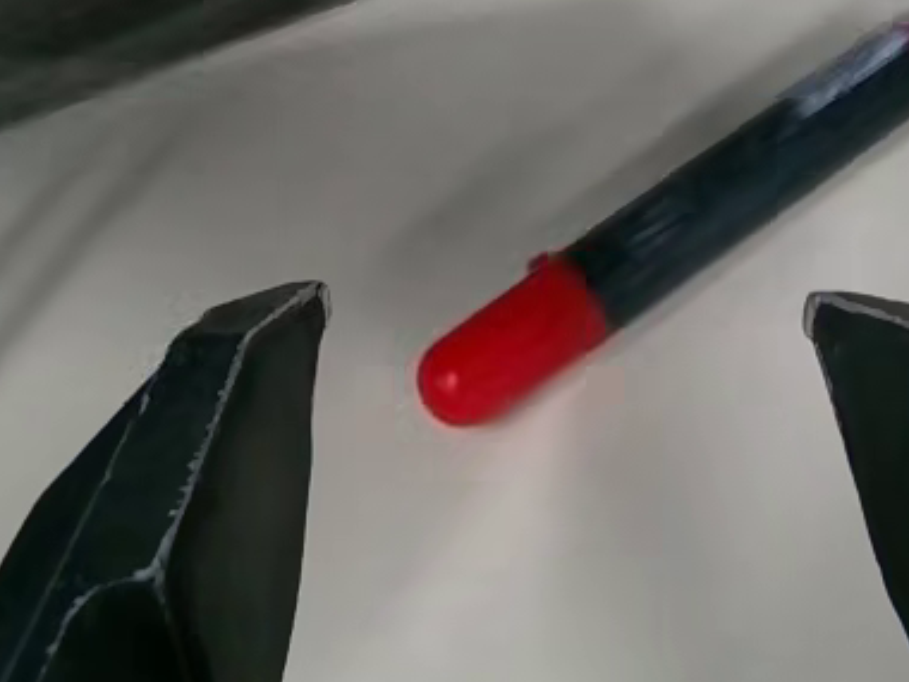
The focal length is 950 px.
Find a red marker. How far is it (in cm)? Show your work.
Pixel: (587, 290)
Opposite edges: (666, 178), (721, 254)
Span in pixels = √((721 - 666)² + (254 - 178)²) = 94 px
Actual span ≈ 2.1 cm
Depth = focal length × actual span / span in pixels = 950 × 2.1 / 94 = 21.2 cm
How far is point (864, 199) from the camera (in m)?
0.207
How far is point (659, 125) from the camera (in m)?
0.229
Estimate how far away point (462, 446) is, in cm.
18.2
